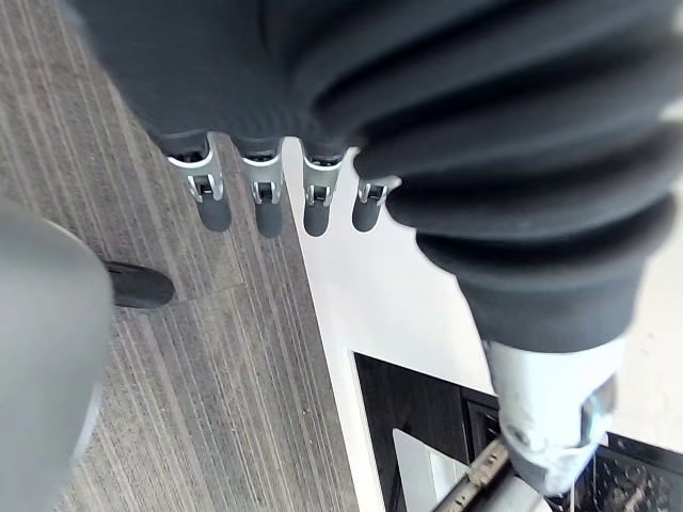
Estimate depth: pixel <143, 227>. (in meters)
0.499m
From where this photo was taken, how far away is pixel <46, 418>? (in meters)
0.091m
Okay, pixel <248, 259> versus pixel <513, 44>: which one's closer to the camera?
pixel <513, 44>
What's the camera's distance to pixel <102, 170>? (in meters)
0.470m
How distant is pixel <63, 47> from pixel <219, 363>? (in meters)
0.514m
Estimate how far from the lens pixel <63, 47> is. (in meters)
0.440m
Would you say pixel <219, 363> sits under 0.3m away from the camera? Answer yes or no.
no
